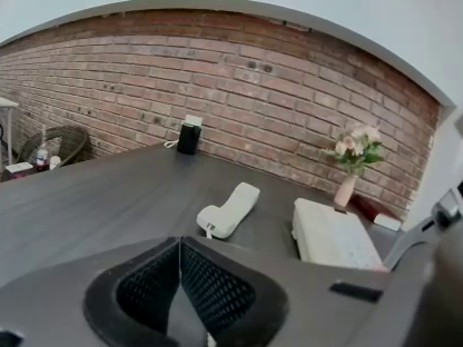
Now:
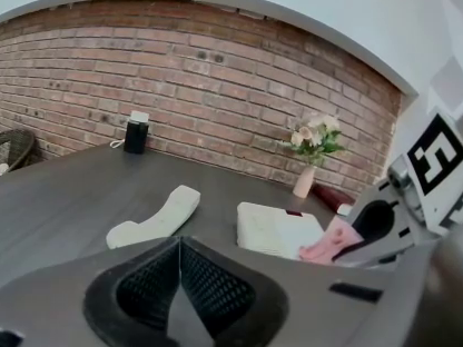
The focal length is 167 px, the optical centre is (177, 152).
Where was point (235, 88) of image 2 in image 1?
[283, 97]
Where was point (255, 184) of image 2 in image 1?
[301, 189]
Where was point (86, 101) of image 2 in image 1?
[139, 104]
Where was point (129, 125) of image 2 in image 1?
[184, 127]
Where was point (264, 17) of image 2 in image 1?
[309, 29]
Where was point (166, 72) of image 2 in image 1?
[217, 80]
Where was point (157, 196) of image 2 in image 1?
[218, 191]
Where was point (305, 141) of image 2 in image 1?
[348, 151]
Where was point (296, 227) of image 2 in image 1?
[343, 222]
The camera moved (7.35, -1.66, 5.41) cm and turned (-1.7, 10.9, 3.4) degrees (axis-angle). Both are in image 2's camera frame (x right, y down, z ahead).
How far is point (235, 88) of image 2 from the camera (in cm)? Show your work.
In image 1: (283, 97)
Lens distortion: too large to triangulate
Depth by eye ~ 64.2 cm
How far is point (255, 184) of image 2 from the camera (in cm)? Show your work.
In image 1: (301, 189)
Lens distortion: too large to triangulate
Depth by eye ~ 60.7 cm
